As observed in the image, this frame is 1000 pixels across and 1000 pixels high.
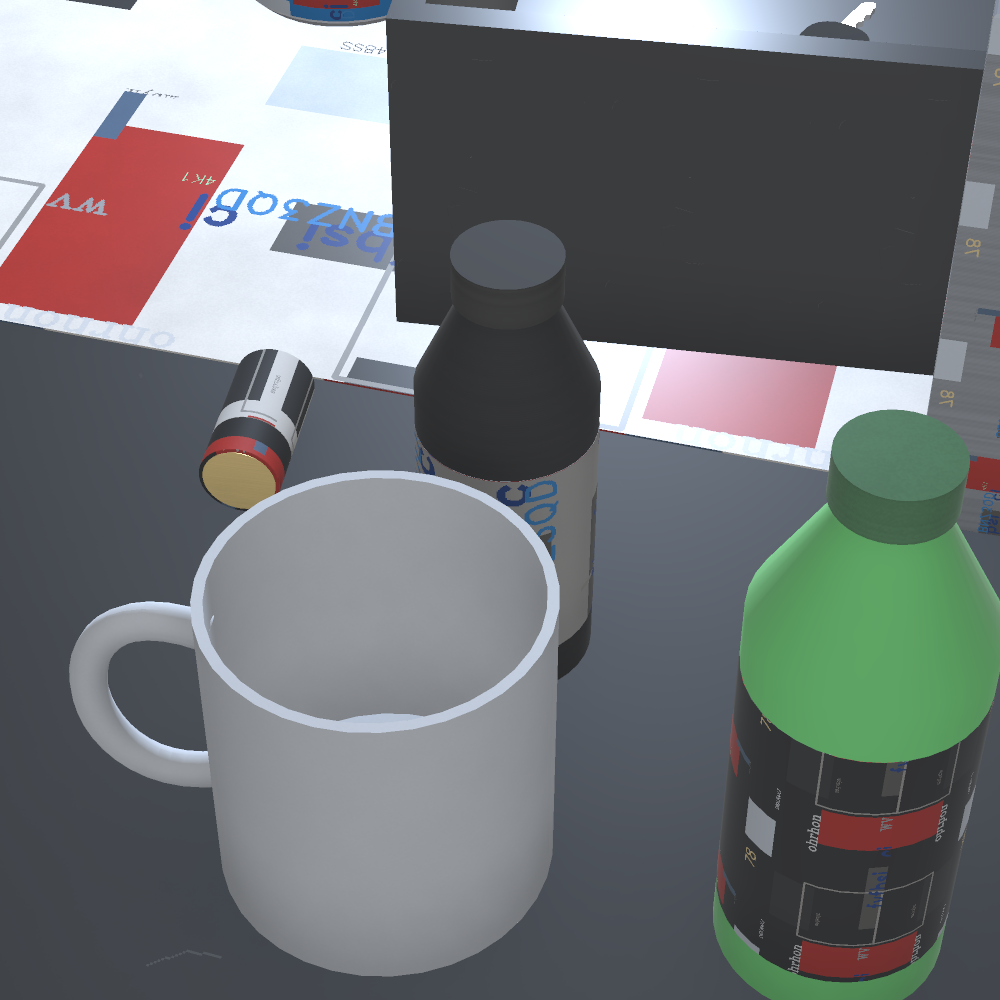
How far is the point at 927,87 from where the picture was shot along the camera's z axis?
71.8cm

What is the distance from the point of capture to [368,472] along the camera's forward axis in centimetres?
61.5

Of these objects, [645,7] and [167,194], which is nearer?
[167,194]

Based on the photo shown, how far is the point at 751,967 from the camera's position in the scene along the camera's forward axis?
0.61m

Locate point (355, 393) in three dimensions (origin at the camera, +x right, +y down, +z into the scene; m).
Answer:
(-0.048, -0.036, 0.786)

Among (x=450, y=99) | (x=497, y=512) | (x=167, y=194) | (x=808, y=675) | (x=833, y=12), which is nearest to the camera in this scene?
(x=808, y=675)

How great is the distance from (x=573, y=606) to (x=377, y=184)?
0.835ft

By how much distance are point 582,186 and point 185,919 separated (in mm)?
275

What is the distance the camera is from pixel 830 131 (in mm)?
734

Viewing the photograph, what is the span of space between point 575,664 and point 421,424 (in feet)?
0.33

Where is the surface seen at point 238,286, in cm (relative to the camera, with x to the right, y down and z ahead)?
(-9.2, -7.5, 82.7)

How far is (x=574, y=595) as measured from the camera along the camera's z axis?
2.207 feet

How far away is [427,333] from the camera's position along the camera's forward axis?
0.81 meters

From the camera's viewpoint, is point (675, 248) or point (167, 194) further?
point (167, 194)

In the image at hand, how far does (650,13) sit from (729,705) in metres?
0.37

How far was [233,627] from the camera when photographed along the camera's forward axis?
2.020 feet

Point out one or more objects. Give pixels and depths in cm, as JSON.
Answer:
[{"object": "battery", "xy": [257, 429], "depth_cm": 73.4}, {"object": "bottle", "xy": [858, 725], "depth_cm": 53.0}]

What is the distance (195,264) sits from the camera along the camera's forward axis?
83.6cm
